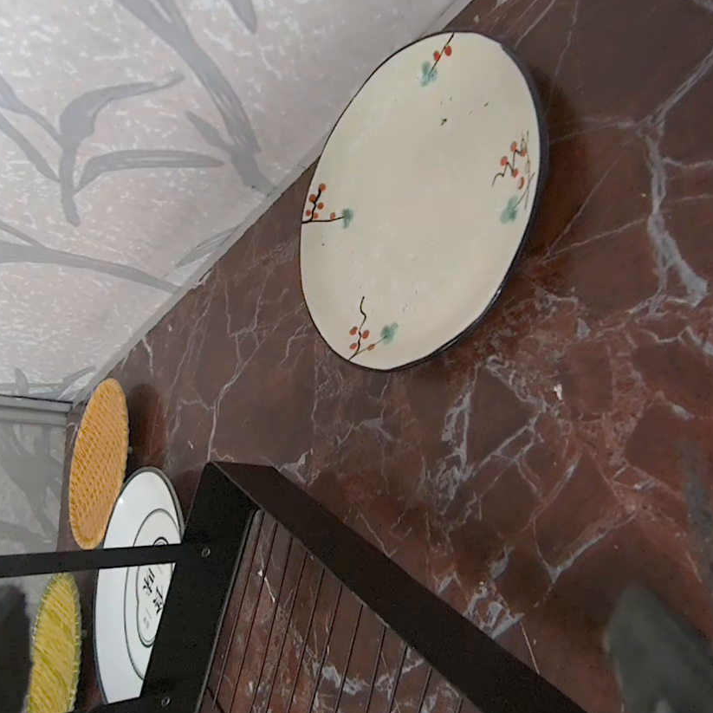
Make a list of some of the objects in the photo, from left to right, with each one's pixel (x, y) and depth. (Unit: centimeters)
- yellow woven coaster: [99, 459], 71.2 cm
- white plate: [128, 602], 57.8 cm
- white floral plate: [418, 208], 36.7 cm

